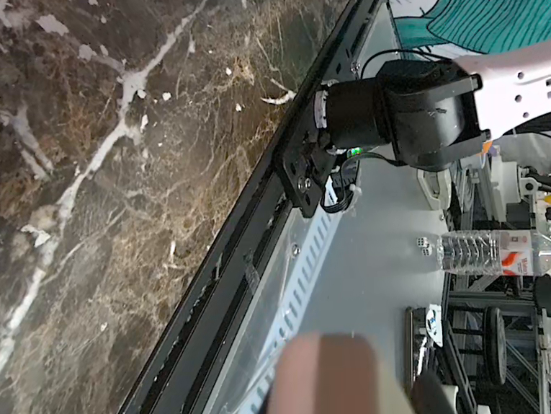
Looking through the camera, the point at (388,104) is about 16.1 inches away.
The distance between the lens and the point at (360,363) is 2.8 inches.
The depth gap between the point at (28,138) and the farther point at (198,331) is 3.6 inches.
The point at (454,50) and the point at (360,363) sit about 28.6 inches from each other.
The nearer to the camera, of the point at (337,118) and the point at (454,50), is the point at (337,118).
Going straight from the point at (337,118) to the point at (28,138) covers 10.7 inches.
Measured point to point, the point at (28,203) and the point at (388,104) are 11.0 inches apart.
The point at (28,203) sits 9.4 inches from the camera.
